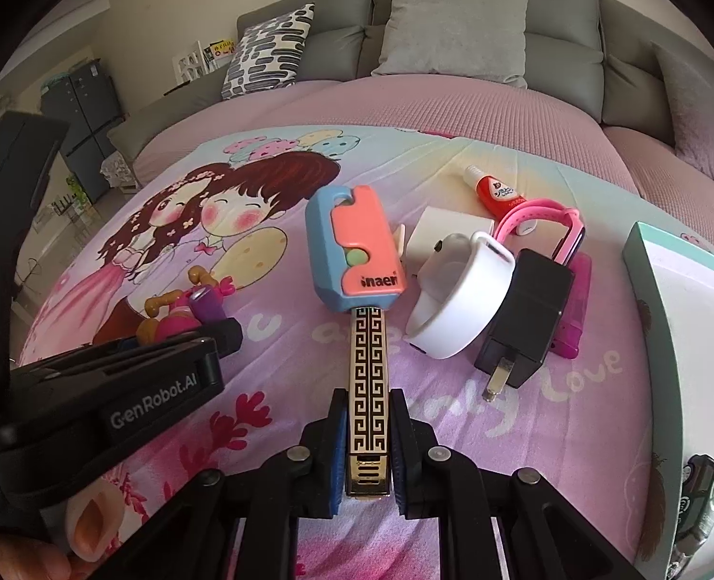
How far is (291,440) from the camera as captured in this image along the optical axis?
0.390 feet

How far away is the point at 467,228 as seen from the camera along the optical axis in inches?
6.04

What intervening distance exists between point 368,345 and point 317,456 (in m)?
0.052

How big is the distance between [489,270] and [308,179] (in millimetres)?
205

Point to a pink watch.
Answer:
(541, 222)

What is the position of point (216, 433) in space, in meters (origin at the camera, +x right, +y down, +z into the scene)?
(-0.072, 0.070, 0.124)

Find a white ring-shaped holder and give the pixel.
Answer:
[460,298]

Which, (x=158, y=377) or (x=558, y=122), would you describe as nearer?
(x=158, y=377)

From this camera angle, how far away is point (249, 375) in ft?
0.473

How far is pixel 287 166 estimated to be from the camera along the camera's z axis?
28.9 centimetres

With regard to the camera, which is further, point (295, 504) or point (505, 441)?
point (505, 441)

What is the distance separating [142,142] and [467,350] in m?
1.406

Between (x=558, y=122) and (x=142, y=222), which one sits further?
(x=558, y=122)

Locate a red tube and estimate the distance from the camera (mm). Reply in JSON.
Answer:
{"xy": [496, 188], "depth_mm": 191}

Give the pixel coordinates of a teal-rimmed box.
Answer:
(685, 318)

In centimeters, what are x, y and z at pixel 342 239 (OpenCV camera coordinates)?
(-0.7, -2.3, 13.5)

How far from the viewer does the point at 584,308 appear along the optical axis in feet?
0.424

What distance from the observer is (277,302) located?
0.575ft

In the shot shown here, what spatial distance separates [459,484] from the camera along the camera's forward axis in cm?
5.9

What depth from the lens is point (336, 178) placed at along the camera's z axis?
0.254 metres

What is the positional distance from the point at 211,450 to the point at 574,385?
0.184 meters

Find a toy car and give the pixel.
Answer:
(699, 495)

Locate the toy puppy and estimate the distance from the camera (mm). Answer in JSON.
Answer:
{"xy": [182, 313], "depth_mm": 138}
